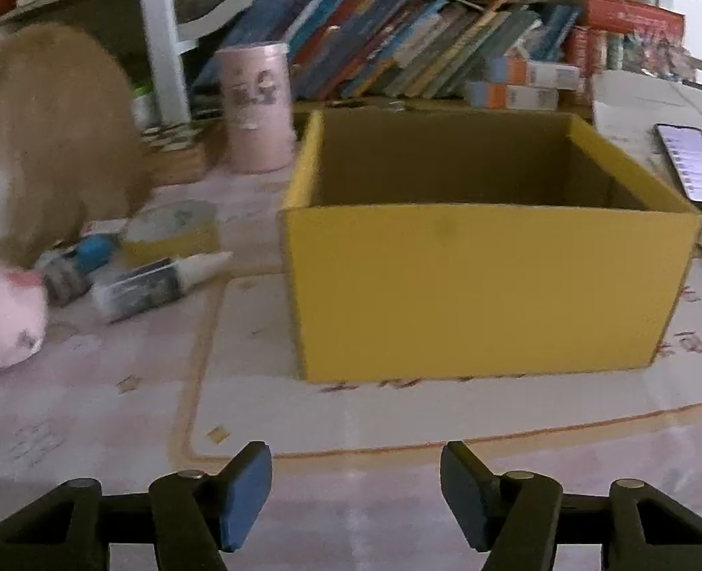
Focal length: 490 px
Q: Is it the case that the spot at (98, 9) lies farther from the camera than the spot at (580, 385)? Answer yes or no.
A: yes
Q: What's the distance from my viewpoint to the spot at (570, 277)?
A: 263 millimetres
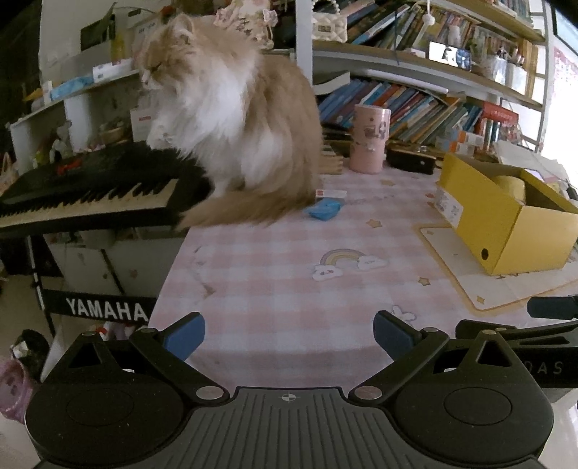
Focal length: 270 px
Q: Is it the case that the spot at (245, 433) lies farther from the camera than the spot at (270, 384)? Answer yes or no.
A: no
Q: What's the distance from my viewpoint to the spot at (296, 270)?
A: 334 millimetres
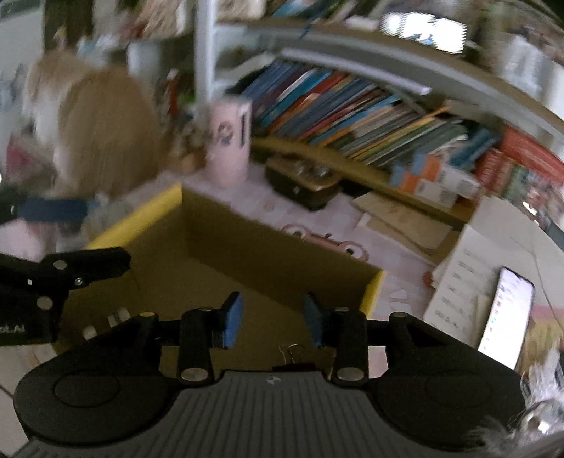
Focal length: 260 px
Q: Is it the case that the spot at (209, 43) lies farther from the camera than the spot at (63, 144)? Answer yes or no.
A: yes
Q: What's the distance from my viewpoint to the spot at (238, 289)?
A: 328 millimetres
